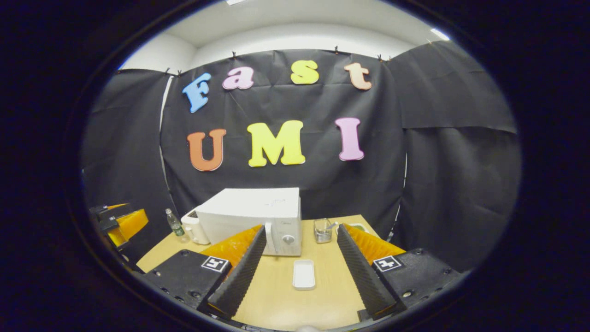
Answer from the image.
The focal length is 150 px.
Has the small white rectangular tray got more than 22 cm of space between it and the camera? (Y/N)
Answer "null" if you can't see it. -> Y
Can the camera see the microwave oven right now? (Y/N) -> Y
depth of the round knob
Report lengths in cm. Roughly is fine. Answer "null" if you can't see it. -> 48 cm
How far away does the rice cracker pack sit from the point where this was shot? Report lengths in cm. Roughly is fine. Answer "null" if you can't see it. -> null
